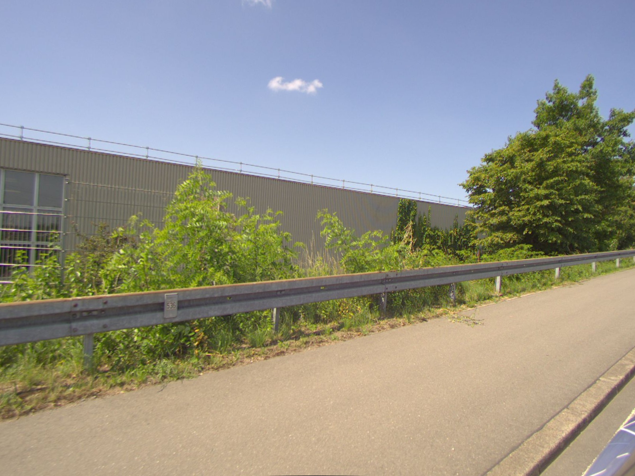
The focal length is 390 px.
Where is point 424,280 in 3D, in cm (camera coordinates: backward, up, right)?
(-648, -66, 176)

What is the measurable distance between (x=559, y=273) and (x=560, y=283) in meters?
1.02

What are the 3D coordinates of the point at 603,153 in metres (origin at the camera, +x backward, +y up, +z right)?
(-21.55, 4.44, 15.66)

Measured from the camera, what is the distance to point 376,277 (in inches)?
224

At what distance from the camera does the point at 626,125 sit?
23.3m

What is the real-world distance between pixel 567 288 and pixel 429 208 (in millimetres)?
29252

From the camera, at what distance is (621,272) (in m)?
14.1

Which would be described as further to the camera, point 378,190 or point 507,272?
point 378,190

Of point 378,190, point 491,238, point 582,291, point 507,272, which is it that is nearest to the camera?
point 507,272

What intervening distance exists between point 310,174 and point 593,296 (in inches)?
947

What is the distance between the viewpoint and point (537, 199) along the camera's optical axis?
18364 mm

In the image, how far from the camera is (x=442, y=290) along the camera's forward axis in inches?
297

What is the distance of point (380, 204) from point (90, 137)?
22.5 metres

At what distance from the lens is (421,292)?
724cm

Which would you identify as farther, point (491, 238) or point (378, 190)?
point (378, 190)

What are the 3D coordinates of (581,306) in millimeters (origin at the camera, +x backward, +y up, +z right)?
(-7474, -1245, 4998)

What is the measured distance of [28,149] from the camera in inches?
813

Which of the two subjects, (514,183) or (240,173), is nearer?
(514,183)

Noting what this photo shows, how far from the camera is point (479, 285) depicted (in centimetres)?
844

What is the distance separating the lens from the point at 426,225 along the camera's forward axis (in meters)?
38.1

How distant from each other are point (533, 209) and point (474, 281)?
10.5 metres

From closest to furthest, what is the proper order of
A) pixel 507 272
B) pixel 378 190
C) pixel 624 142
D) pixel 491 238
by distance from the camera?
pixel 507 272 < pixel 491 238 < pixel 624 142 < pixel 378 190

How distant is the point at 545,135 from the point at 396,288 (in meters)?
16.3
